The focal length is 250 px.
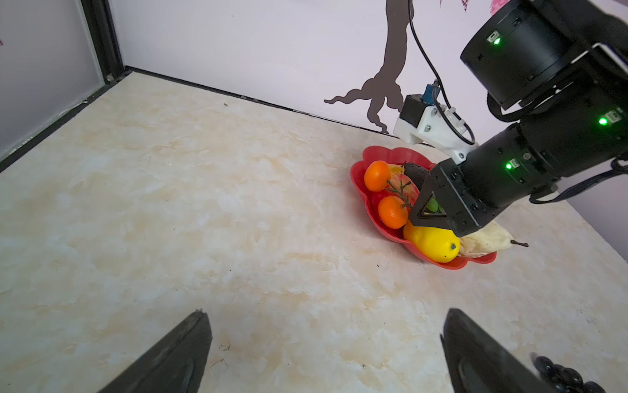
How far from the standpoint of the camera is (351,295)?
30.8cm

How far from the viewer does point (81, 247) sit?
268 mm

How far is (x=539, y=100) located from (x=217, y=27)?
55.0 cm

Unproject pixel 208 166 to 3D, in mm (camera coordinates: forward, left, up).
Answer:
(388, 164, 44)

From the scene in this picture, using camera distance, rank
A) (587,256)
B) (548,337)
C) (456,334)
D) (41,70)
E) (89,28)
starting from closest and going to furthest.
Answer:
(456,334)
(548,337)
(41,70)
(89,28)
(587,256)

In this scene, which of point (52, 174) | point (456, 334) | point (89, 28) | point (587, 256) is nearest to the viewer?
point (456, 334)

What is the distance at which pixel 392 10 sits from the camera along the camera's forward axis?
489 mm

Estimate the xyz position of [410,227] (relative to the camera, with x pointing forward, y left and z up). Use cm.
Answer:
(34.6, -13.7, -4.0)

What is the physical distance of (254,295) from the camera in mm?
279

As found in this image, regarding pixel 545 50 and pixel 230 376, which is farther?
pixel 230 376

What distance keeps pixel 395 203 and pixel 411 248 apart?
2.38 inches

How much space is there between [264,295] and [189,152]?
249 mm

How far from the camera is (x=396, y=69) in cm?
56.5

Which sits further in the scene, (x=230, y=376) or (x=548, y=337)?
(x=548, y=337)

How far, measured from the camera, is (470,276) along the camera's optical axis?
37.8 cm

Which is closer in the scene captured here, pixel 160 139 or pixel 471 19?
pixel 160 139

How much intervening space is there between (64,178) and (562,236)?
885 mm

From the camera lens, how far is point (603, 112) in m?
0.148

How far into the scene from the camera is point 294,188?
1.325ft

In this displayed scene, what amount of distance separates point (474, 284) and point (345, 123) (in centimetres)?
44.0

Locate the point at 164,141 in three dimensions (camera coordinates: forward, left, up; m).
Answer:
(0.398, 0.239, 0.083)

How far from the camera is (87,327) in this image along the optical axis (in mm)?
227

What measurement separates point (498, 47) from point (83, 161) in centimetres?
47.4
